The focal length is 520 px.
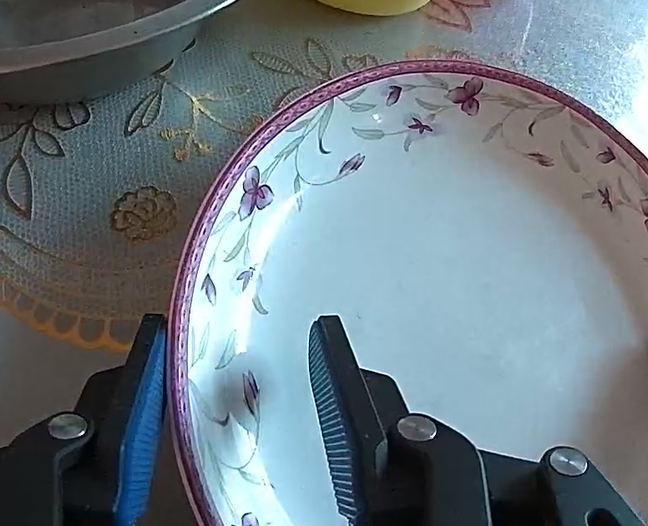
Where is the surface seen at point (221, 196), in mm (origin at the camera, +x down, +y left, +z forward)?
(-17, 26, 129)

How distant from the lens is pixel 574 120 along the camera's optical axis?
0.181 metres

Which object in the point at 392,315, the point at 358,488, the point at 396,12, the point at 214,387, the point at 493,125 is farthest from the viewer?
the point at 396,12

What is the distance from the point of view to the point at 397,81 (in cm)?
16.7

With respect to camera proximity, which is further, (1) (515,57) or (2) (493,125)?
(1) (515,57)

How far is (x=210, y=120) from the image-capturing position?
0.176 m

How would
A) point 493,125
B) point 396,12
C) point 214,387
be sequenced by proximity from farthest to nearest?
1. point 396,12
2. point 493,125
3. point 214,387

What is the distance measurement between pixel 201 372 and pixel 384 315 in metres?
0.058

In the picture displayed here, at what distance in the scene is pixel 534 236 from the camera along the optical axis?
0.176m

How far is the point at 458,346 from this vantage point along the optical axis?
153 millimetres

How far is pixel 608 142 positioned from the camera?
0.590 ft

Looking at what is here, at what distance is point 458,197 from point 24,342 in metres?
0.147

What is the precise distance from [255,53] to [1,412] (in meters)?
0.162

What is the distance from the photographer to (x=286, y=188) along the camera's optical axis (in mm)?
153

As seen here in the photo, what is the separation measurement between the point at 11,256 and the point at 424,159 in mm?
142

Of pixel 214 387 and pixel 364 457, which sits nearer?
pixel 364 457

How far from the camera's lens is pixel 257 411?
5.04 inches

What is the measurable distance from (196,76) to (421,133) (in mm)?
88

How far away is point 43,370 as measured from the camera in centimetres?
12.7

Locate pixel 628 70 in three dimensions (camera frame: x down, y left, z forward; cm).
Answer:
(-10.8, -19.3, 26.0)

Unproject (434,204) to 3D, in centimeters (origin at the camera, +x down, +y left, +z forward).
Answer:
(-1.9, -3.8, 17.1)

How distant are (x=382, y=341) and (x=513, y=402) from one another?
1.89 inches

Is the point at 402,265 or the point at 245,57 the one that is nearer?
the point at 402,265
